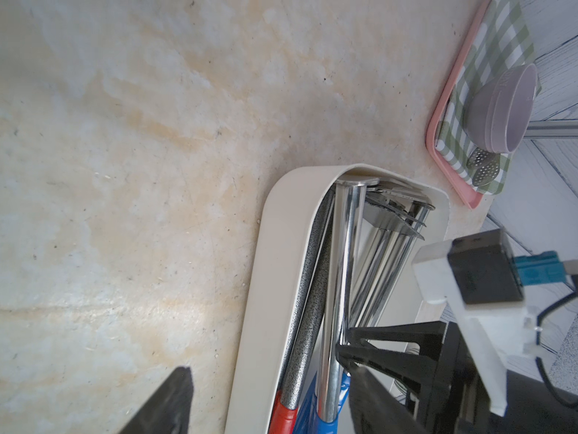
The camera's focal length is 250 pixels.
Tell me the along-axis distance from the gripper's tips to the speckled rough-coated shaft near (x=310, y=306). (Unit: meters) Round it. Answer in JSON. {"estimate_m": 0.10}
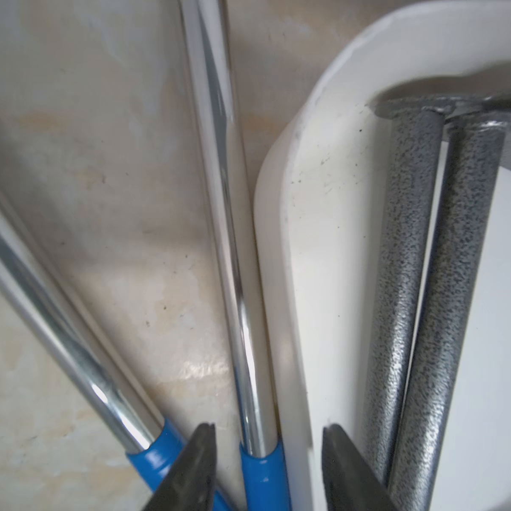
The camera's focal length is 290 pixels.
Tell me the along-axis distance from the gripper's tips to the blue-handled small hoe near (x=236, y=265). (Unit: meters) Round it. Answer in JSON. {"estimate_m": 0.06}
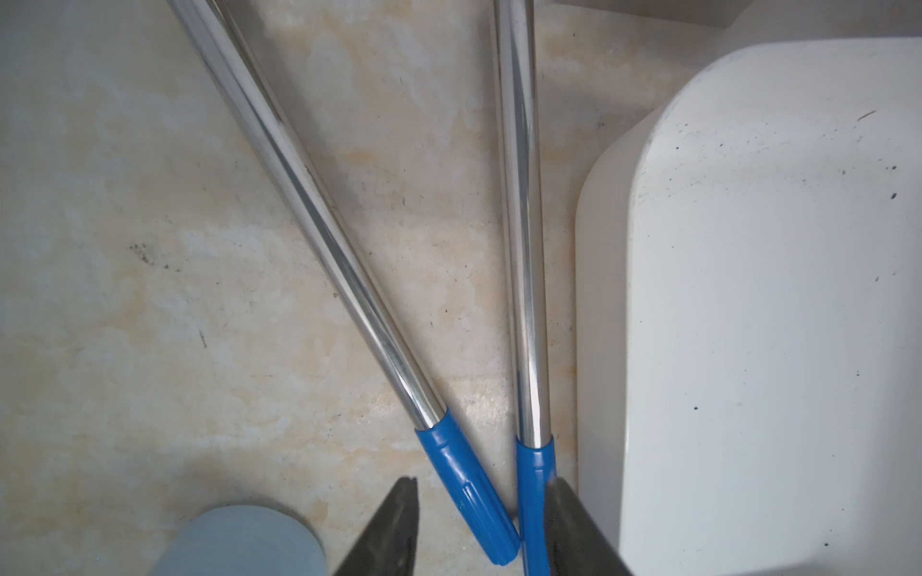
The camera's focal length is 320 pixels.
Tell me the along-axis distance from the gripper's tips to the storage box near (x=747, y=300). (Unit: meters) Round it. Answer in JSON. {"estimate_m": 0.12}
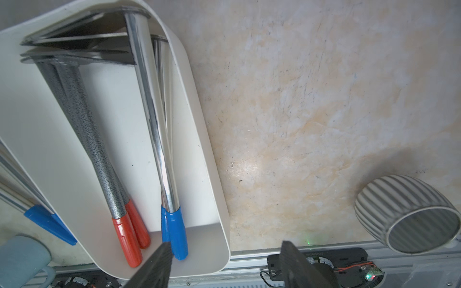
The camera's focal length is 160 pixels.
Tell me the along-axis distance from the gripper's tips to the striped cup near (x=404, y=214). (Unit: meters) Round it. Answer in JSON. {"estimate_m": 0.09}
